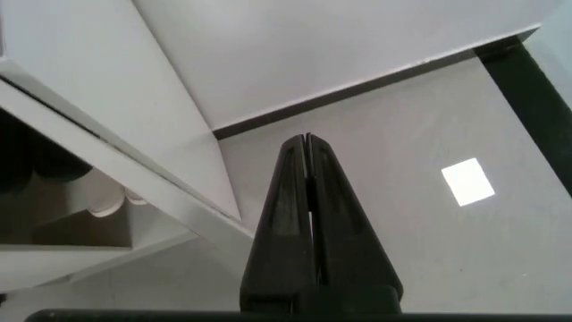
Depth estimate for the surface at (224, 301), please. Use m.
0.783 m
